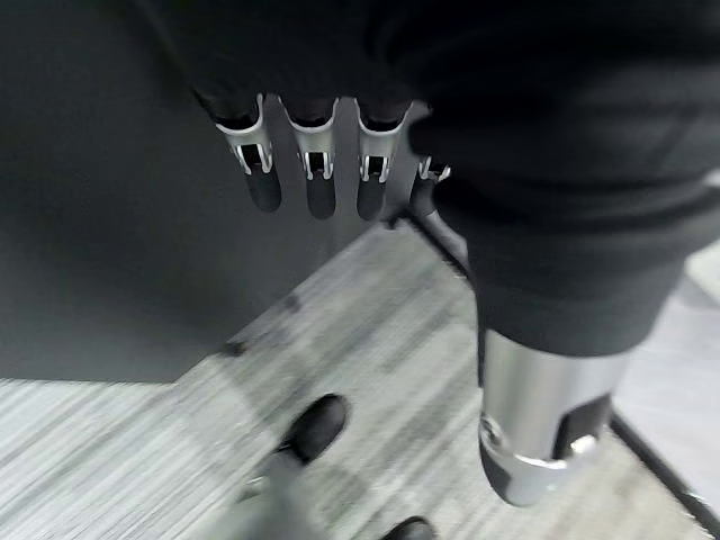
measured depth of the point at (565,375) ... 0.080 m.
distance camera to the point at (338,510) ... 0.544 m.
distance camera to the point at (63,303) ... 0.141 m.
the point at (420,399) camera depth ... 0.605 m.
